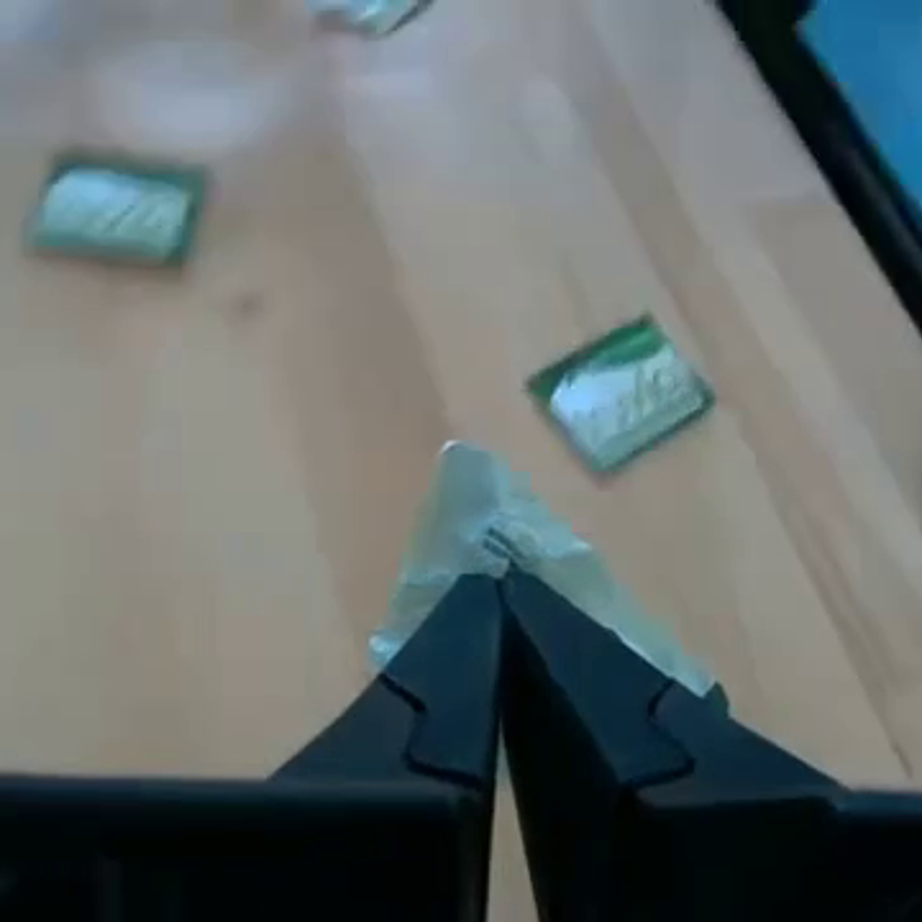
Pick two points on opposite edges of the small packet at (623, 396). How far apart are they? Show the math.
Real size ≈ 4.0 cm
Edge pixels: (590, 343), (654, 445)
Size in pixels = sqrt((654 - 590)^2 + (445 - 343)^2) = 120 px
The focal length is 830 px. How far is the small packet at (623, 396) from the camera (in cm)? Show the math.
Distance = focal length * real size / size in pixels = 830 * 4.0 / 120 = 27.7 cm
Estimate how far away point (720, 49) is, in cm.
36.1
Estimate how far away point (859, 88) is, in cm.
35.9
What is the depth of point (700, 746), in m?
0.063
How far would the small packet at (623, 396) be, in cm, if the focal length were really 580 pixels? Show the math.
Distance = focal length * real size / size in pixels = 580 * 4.0 / 120 = 19.3 cm
